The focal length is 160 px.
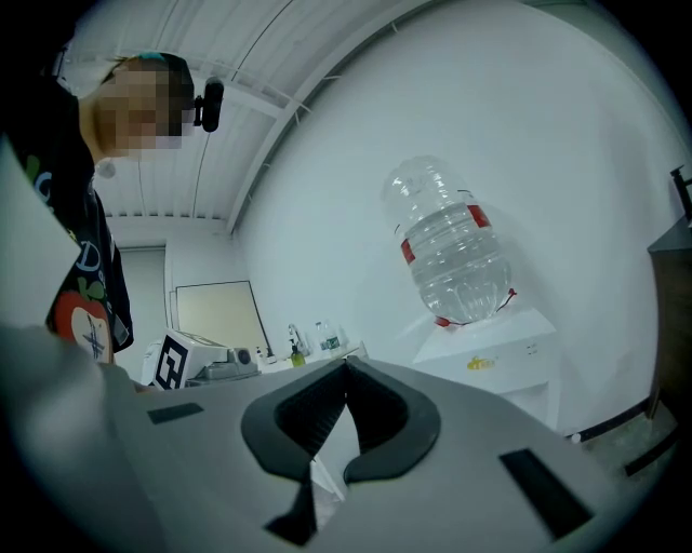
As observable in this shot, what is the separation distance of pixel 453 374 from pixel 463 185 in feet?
1.396

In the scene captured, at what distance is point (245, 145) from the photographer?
1250 millimetres

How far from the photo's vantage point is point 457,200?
30.1 centimetres

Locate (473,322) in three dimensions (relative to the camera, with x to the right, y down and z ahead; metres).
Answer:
(0.280, 0.103, 0.303)

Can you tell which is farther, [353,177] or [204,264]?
[204,264]

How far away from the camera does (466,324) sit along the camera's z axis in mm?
326

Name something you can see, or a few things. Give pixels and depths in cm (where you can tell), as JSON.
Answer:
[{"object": "dispenser", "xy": [497, 352]}, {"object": "bottle", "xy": [452, 247], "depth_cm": 30.2}]

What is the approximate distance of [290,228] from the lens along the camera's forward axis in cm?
118.4

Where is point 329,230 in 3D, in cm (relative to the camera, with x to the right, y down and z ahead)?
(-10.1, -26.3, 91.9)

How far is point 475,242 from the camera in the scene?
0.281m

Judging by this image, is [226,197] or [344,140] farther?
[226,197]

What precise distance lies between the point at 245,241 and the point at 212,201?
2.520 ft

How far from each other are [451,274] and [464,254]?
0.050m

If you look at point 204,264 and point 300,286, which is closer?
point 300,286

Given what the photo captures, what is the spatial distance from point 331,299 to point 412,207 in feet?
2.290

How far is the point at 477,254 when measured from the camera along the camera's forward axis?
27.9 cm

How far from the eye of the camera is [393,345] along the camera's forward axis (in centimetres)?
69.8

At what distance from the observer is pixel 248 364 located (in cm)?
14.7
